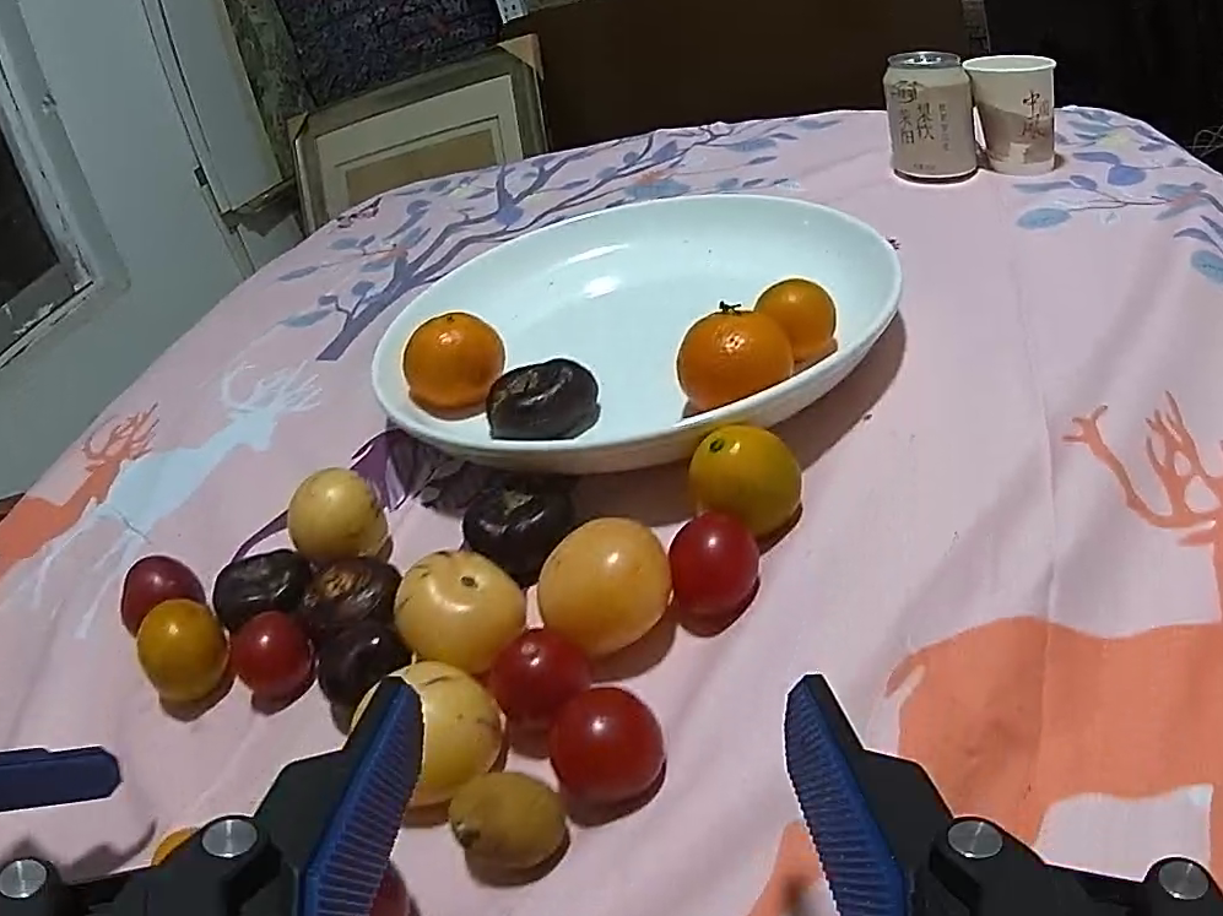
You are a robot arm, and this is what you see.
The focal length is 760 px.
Q1. Which way, right or left in the image, would the paper cup be shoved if the larger mandarin at pixel x=735, y=358 were pushed straight into it?
A. left B. right
A1. B. right

Q2. After img = np.fliplr(img), which side of the red tomato at pixel x=606, y=744 is the small orange fruit at pixel x=796, y=318 on, right or left?
A. left B. right
A2. A. left

Q3. After the paper cup and the red tomato at pixel x=606, y=744 trade places, the paper cup ends up on which side of where it started in the image, right or left?
A. right B. left
A3. B. left

Q4. Which way do you tap the dark wrinkled fruit at pixel x=545, y=397, right or left in this view, to close the gap between it and the small orange fruit at pixel x=796, y=318?
A. right B. left
A4. A. right

Q5. Would `dist(the dark wrinkled fruit at pixel x=545, y=397) > dist(the red tomato at pixel x=606, y=744)` evaluate to true, with dist measured from the camera?
A. yes B. no
A5. A. yes

